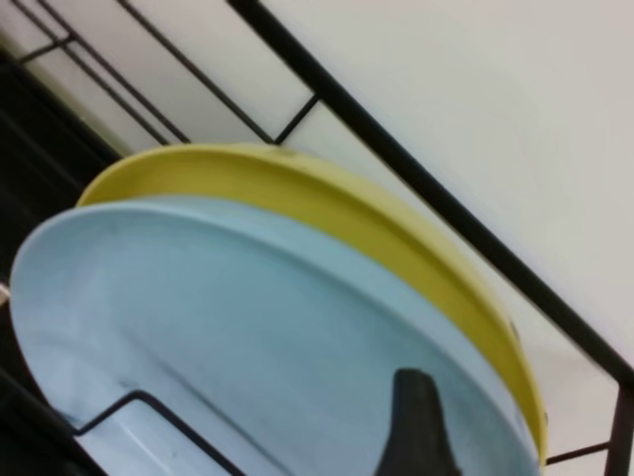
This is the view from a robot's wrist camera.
Of point [148, 180] and point [561, 220], the one sitting further away is point [561, 220].
Of point [129, 148] and point [379, 133], the one sitting further away is point [129, 148].
Of point [332, 21] and point [51, 86], the one sitting further away is point [51, 86].
The image puts point [482, 266] at a depth of 12 inches.
Straight-line distance, point [51, 86] to point [379, 133]: 8 inches.
The real-world distance between point [482, 266] and point [129, 148] is approximately 9 inches.
